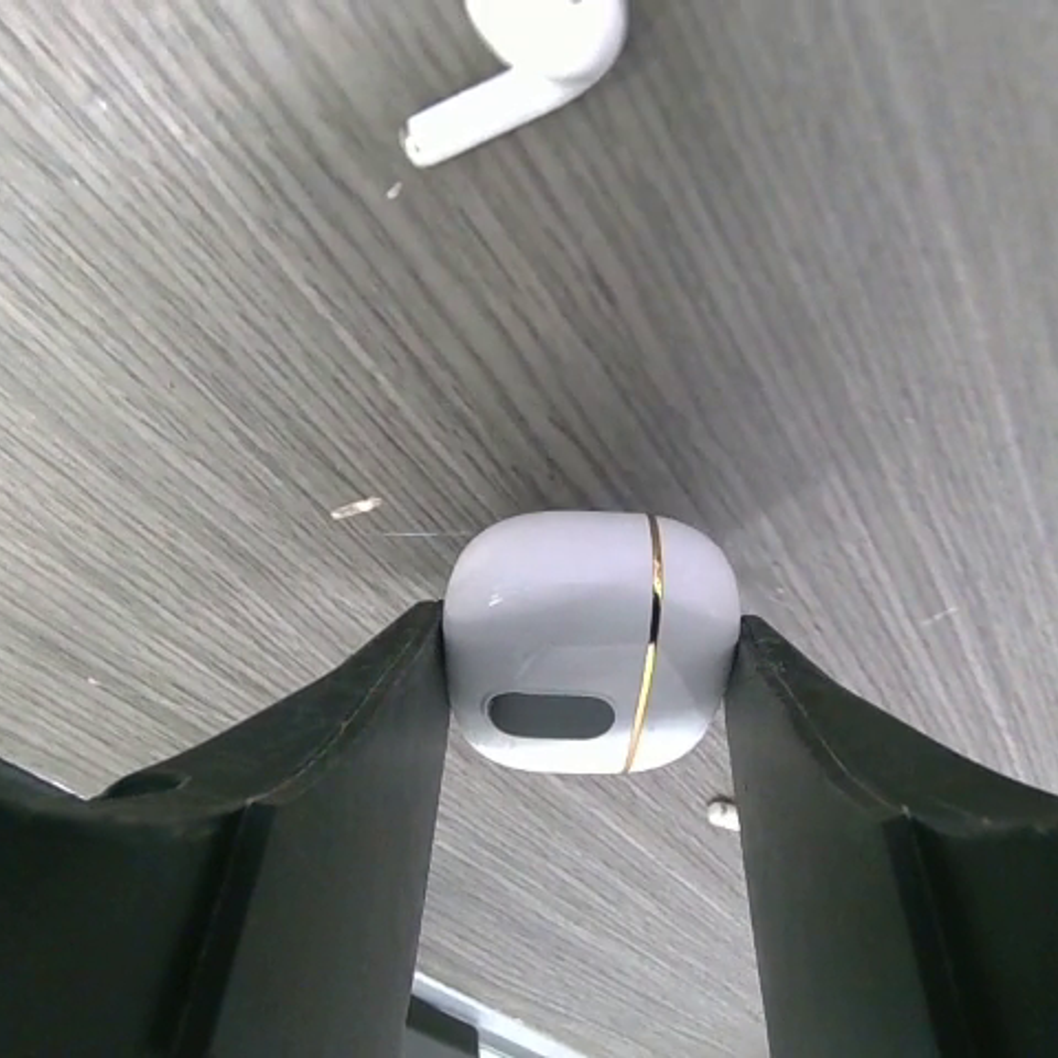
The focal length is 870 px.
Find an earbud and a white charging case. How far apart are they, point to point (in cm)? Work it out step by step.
Earbud: pixel (558, 45), depth ~ 9.9 cm
White charging case: pixel (587, 622), depth ~ 11.9 cm
Offset across the image ~ 6.9 cm
Depth offset = 11.9 - 9.9 = 2.0 cm
Straight-line distance = sqrt(offset across the image**2 + depth offset**2) = sqrt(6.9**2 + 2.0**2) = 7.2 cm
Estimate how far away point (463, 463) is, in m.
0.144
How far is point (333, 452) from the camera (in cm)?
13.9
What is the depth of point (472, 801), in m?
0.205
